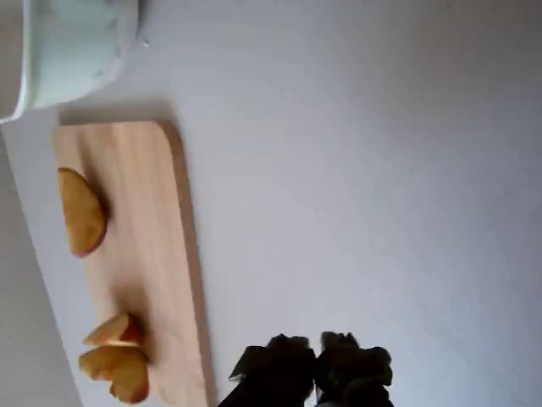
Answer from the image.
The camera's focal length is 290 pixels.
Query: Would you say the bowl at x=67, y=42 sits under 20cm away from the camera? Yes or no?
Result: Yes
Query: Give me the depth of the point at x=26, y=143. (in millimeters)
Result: Approximately 276mm
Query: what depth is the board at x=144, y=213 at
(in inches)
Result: Approximately 7.6in
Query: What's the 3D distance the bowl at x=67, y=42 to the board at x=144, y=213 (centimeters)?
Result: Approximately 10.6cm
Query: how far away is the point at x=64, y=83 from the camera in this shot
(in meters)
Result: Approximately 0.114m
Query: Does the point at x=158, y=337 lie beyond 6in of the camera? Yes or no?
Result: Yes
